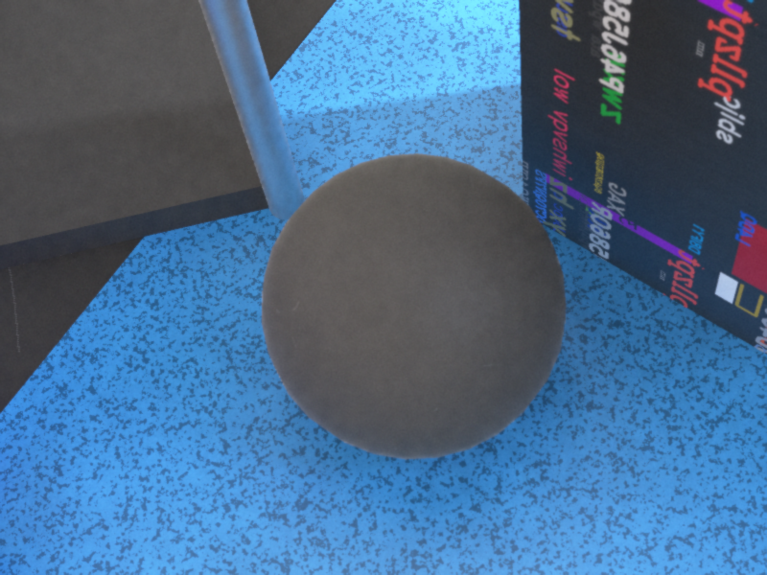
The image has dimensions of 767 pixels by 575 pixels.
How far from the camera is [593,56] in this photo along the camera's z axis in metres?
0.272

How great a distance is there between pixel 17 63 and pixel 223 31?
11.0cm

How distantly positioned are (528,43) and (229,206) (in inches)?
4.01

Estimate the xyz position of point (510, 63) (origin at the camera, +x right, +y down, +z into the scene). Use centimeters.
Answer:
(3.4, -6.1, 37.0)

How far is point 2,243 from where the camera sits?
347 mm

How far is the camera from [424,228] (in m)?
0.272

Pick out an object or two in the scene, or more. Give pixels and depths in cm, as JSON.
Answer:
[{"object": "ball", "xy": [413, 306], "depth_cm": 26.8}]

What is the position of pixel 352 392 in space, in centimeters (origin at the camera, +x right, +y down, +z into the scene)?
(-0.6, 2.1, 27.6)

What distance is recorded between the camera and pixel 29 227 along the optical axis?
1.143ft

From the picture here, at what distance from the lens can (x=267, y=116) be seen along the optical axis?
31.5 cm

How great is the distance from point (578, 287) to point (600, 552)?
6.7 cm

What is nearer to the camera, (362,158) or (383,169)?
(383,169)

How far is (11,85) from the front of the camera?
1.215 feet

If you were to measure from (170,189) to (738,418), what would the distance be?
151 millimetres

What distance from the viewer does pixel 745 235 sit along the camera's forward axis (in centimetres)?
28.8

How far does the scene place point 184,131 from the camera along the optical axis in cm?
35.7

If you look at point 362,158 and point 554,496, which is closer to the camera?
point 554,496

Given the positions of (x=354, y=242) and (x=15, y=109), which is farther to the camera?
(x=15, y=109)
